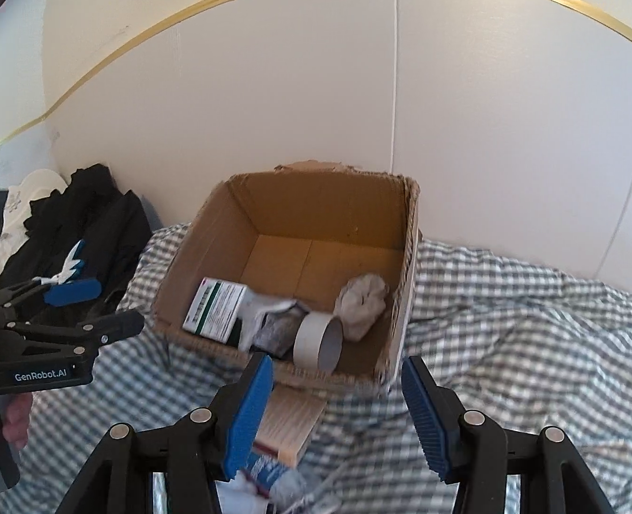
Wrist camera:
- the surface at (251, 105) depth from viewpoint: 44.2 centimeters
- closest between the surface at (540, 369) and the surface at (426, 296): the surface at (540, 369)
- range to the surface at (251, 261): 45.3 centimeters
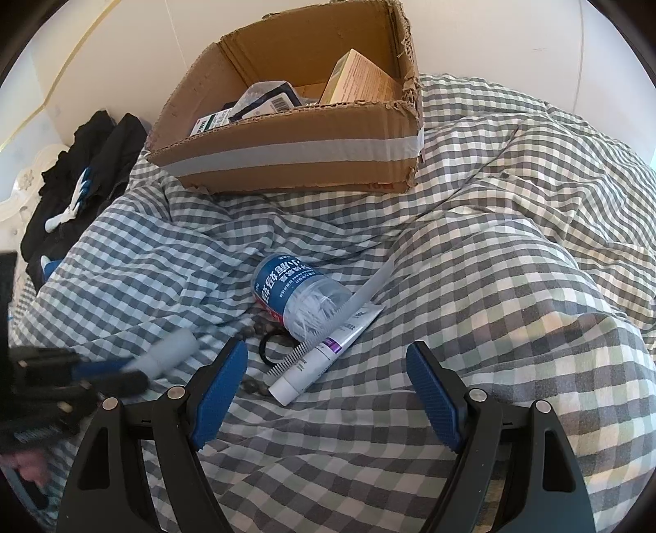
- the surface at (433, 220) depth from viewpoint: 22.3 centimeters
- closest between the surface at (439, 184) and the surface at (498, 219): the surface at (498, 219)
- range to the surface at (279, 244): 27.5 centimeters
